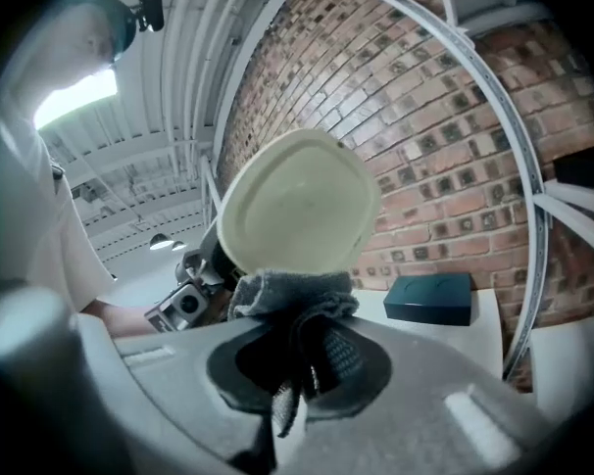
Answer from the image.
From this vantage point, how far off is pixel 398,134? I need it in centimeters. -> 31.8 centimeters.
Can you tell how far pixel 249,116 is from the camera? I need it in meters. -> 0.849 meters.
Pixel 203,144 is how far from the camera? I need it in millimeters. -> 1613 millimeters.
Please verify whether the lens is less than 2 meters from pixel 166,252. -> No.
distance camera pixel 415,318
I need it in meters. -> 0.311 meters.
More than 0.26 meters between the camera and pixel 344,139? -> Yes.
